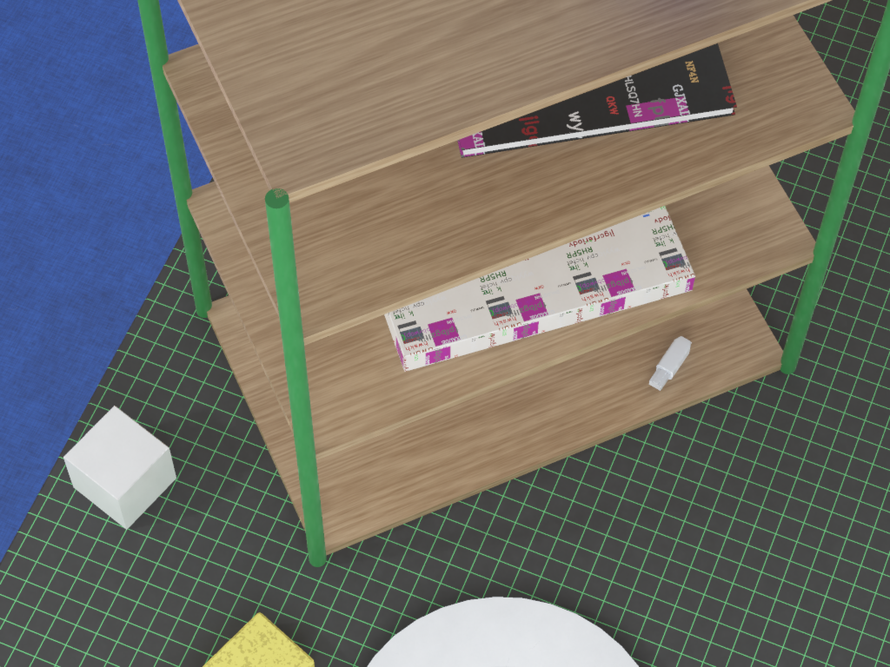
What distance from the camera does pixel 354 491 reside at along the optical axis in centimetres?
184.6

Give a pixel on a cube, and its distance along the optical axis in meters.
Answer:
(120, 467), 1.800 meters

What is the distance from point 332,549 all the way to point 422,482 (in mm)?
94

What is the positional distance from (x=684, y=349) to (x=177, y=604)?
47.5cm

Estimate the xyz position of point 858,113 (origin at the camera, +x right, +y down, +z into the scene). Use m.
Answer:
(0.290, -0.155, 1.569)

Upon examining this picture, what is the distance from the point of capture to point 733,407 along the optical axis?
1.897 meters

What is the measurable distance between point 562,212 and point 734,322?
41.9 cm

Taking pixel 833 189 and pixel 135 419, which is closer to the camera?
pixel 833 189

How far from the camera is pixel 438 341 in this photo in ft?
5.508

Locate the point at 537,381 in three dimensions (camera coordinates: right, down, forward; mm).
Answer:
(79, 41, 1896)

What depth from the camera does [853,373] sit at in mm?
1913

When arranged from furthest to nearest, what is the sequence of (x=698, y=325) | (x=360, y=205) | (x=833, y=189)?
1. (x=698, y=325)
2. (x=833, y=189)
3. (x=360, y=205)

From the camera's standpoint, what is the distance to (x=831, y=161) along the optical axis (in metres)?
2.016

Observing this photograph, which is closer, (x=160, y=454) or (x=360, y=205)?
(x=360, y=205)

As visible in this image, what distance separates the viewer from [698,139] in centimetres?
157.8

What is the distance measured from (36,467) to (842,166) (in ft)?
4.688

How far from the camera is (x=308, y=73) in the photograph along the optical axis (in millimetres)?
1381

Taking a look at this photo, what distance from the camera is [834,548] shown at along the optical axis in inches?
72.28
